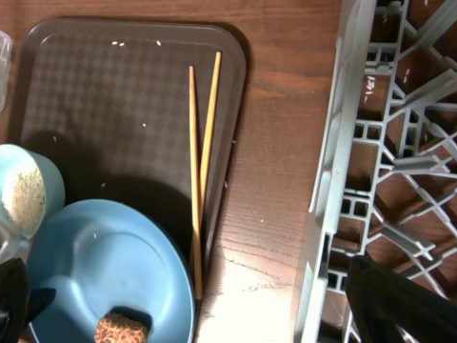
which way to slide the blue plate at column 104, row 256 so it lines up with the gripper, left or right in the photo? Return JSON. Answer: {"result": "right"}
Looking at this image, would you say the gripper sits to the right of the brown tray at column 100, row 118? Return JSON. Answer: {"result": true}
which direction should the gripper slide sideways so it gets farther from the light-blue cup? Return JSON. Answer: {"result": "right"}
